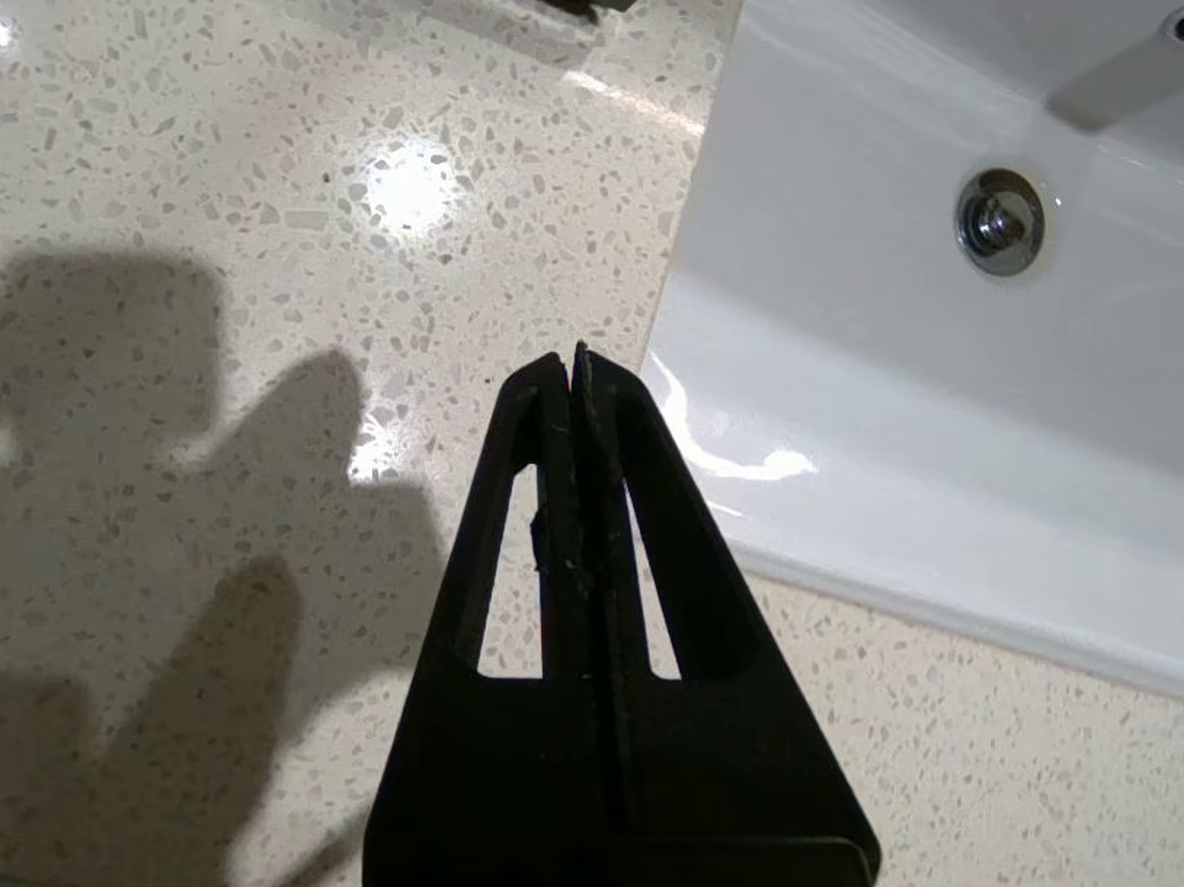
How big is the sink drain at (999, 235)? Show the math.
Real span ≈ 5.7 cm
Endpoints: (999, 169), (999, 275)
Span in the image = 275 - 169 = 106 px
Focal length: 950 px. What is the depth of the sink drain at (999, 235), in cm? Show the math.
Depth = focal length × real span / span in the image = 950 × 5.7 / 106 = 51.1 cm
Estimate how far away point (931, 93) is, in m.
0.484
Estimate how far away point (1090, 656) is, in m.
0.486
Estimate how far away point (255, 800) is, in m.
0.257
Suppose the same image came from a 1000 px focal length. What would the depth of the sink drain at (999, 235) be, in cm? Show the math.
Depth = focal length × real span / span in the image = 1000 × 5.7 / 106 = 53.8 cm
